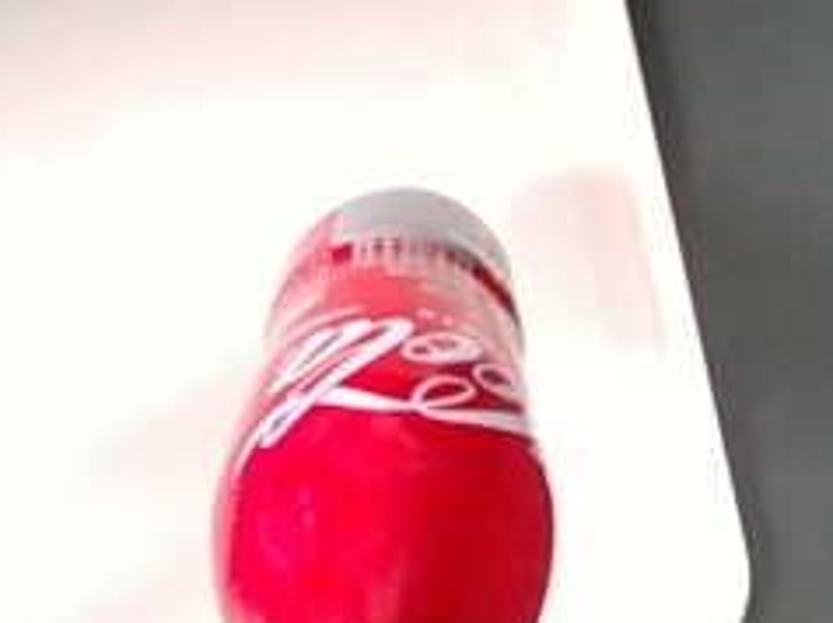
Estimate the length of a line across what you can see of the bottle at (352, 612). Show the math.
Real span ≈ 3.8 cm
Opposite edges: (225, 612), (540, 612)
Span in the image = 540 - 225 = 315 px
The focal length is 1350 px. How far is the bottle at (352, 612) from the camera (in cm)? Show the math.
Distance = focal length × real span / span in the image = 1350 × 3.8 / 315 = 16.3 cm
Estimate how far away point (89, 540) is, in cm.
39.0
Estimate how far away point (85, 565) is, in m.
0.39
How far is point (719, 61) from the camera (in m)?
0.34
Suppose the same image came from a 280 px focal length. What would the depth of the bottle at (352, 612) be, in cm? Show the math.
Distance = focal length × real span / span in the image = 280 × 3.8 / 315 = 3.4 cm
